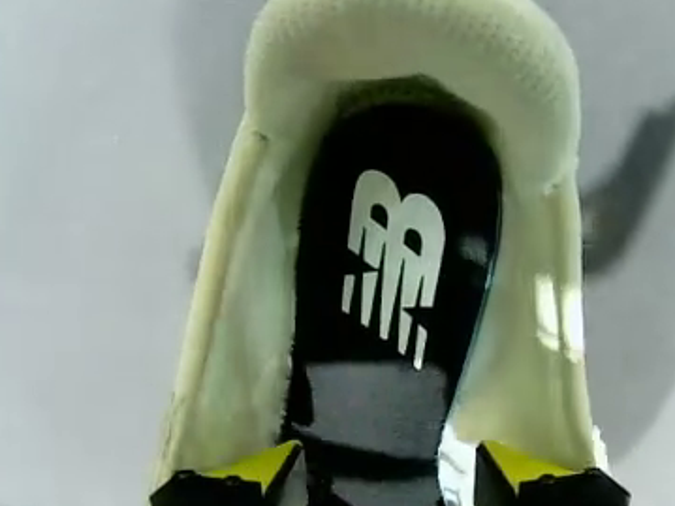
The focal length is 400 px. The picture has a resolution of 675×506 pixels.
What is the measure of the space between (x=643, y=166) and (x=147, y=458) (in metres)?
0.30

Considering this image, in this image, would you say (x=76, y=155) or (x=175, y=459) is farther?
(x=76, y=155)

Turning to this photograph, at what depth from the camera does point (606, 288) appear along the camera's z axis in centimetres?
15.1

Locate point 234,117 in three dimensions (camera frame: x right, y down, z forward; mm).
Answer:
(-45, -58, 160)

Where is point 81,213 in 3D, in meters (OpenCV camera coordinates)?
(-0.130, -0.024, 0.172)

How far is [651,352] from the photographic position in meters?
0.15

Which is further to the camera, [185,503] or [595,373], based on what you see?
[595,373]

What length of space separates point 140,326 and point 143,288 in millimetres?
19

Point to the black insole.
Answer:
(392, 271)

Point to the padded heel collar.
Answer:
[410,31]

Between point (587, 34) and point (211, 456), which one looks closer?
point (211, 456)

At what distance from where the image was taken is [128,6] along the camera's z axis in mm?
158

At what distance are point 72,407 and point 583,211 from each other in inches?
11.38

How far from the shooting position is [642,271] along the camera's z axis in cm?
14.8

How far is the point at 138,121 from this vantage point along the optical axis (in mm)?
164

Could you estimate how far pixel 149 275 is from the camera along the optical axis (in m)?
0.17

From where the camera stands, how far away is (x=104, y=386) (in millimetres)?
181

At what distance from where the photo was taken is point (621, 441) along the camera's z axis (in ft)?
0.52

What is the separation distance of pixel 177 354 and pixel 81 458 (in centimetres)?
12.0
